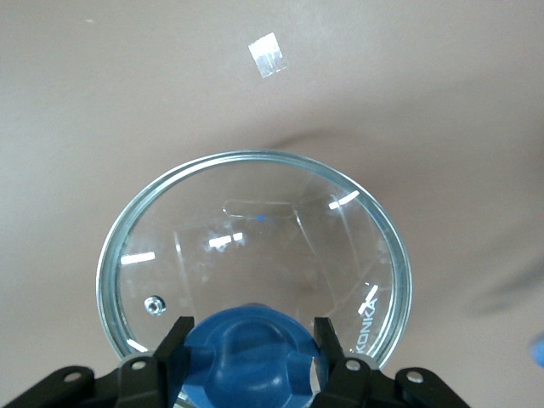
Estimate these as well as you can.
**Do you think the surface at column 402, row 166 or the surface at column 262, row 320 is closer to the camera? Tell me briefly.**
The surface at column 262, row 320, I think.

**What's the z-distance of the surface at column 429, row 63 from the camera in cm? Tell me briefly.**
About 28.2 cm.

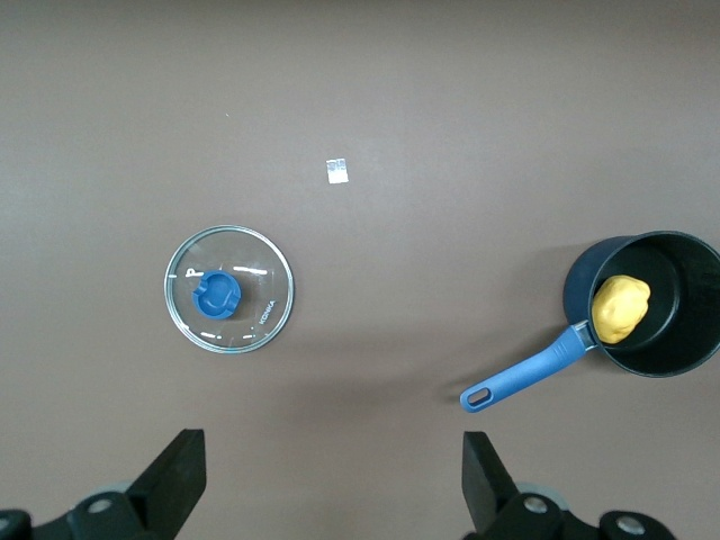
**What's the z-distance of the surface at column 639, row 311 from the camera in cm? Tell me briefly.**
About 54.2 cm.

